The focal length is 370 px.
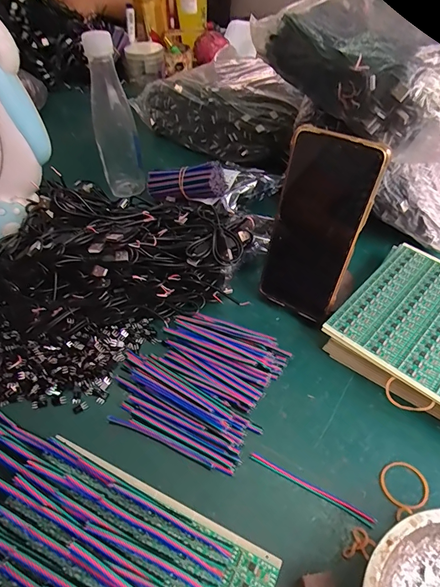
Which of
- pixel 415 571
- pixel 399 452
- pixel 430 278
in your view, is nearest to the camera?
pixel 415 571

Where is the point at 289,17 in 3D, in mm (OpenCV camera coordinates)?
(69, -274, 375)

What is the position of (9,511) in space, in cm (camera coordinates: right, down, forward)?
(-15.1, 15.6, 25.9)

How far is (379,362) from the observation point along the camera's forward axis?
31.6 cm

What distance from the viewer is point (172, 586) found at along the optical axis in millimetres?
232

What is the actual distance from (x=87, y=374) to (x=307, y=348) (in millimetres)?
208

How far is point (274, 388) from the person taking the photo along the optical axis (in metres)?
0.328

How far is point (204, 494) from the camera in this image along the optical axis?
27.0cm

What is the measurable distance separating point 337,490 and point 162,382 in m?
0.165

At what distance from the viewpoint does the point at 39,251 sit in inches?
14.56

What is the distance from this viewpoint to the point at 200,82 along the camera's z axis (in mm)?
571

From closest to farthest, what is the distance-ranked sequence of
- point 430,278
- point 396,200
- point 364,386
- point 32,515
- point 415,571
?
1. point 415,571
2. point 32,515
3. point 364,386
4. point 430,278
5. point 396,200

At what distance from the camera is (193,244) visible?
0.395m

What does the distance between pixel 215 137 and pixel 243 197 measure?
0.176 m

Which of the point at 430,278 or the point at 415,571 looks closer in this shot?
the point at 415,571

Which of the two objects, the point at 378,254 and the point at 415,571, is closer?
the point at 415,571

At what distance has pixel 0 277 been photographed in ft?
1.231

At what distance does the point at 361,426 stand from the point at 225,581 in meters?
0.154

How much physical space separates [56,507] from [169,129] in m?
0.572

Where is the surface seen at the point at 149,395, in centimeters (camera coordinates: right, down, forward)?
(-6.2, 9.0, 32.1)

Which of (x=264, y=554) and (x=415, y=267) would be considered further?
(x=415, y=267)

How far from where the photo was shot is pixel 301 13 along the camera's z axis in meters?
0.378

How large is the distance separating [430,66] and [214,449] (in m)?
0.384
